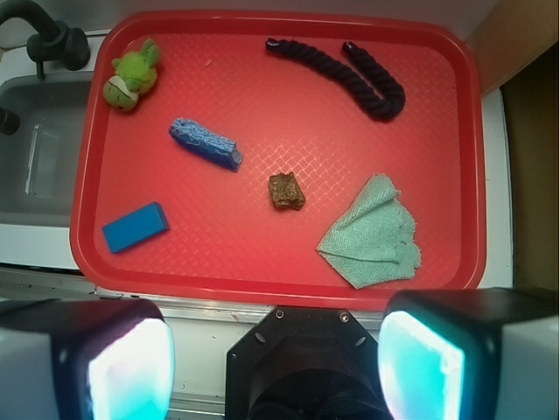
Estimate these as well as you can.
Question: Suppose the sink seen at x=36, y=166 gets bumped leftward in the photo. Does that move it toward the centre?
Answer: No

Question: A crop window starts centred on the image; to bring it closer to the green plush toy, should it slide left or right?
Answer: Left

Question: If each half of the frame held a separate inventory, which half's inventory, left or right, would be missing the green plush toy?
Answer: Right

